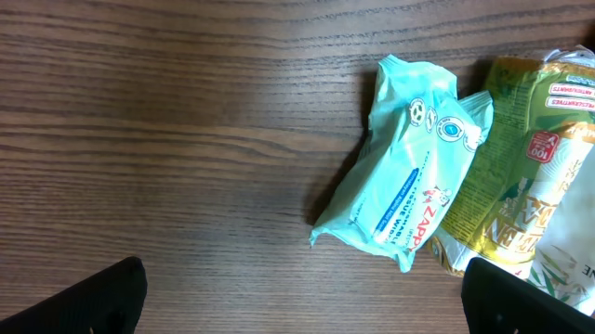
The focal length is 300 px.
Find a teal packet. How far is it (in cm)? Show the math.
Position in the image: (395, 193)
Edge pixels: (372, 252), (445, 70)
Apparent size = sqrt((445 - 372)^2 + (252 - 70)^2) = 196 px
Real size ≈ 11.5 cm
Distance = focal length * real size / apparent size = 300 * 11.5 / 196 = 17.6 cm
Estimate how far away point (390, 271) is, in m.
0.226
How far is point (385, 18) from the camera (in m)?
0.173
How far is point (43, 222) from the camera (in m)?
0.190
